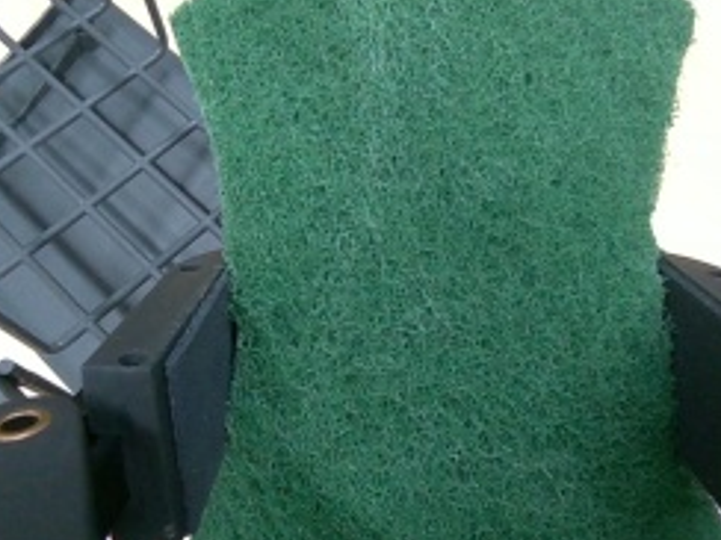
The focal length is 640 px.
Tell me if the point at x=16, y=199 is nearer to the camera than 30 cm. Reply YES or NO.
YES
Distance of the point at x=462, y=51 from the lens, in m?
0.081 m
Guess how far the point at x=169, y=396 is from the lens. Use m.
0.070 m
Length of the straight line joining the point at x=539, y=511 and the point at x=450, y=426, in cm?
1.6 cm
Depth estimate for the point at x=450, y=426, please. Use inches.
3.3 in
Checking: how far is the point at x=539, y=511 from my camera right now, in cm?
8.2 cm
